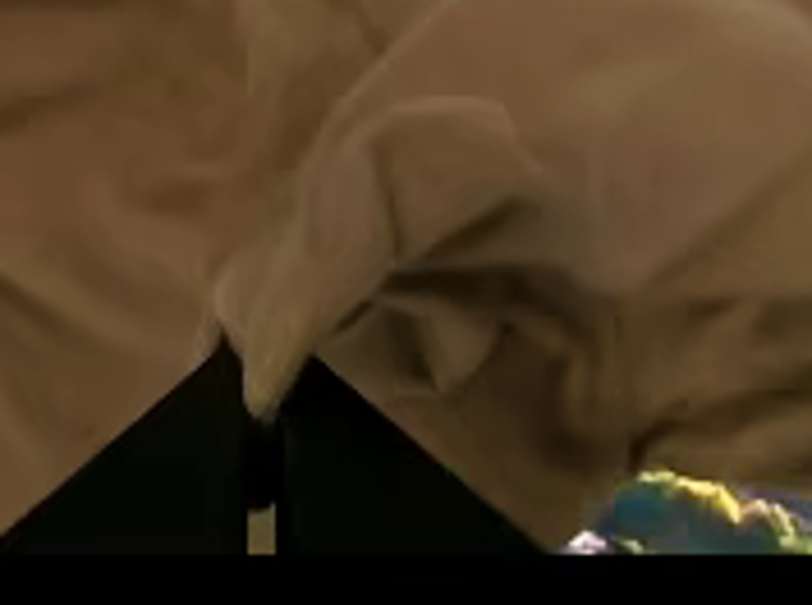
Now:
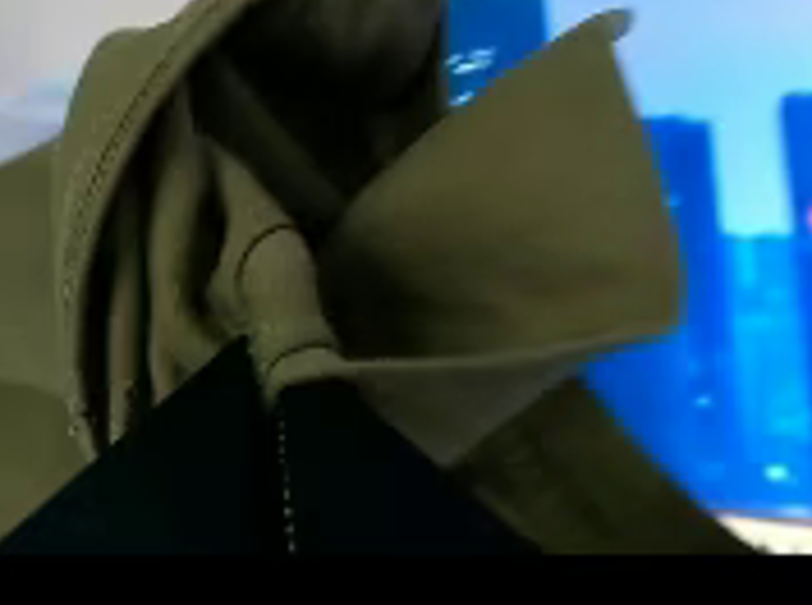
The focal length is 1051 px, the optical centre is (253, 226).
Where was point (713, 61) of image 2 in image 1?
out of view
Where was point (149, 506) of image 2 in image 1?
on the gripper
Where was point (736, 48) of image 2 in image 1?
out of view
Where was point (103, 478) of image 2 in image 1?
on the gripper
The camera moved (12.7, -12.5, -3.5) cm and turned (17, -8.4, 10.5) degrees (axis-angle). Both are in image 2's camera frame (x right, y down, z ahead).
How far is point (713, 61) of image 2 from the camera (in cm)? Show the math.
Same point in image 1: out of view, so can't triangulate
Depth ≈ 24.0 cm
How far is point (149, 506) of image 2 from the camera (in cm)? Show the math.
Same point in image 1: it moves with the camera, so can't triangulate
Depth ≈ 12.9 cm
